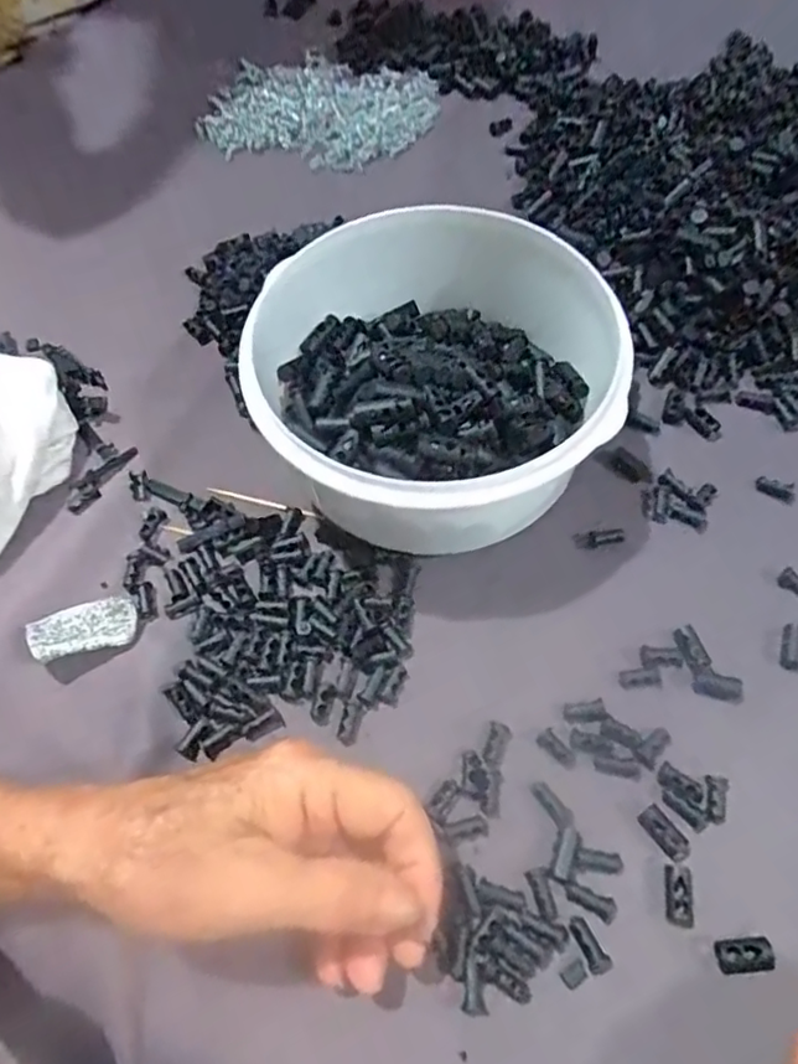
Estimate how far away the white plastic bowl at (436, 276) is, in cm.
33.1
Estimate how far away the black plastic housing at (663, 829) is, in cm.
27.0
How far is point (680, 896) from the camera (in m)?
0.26
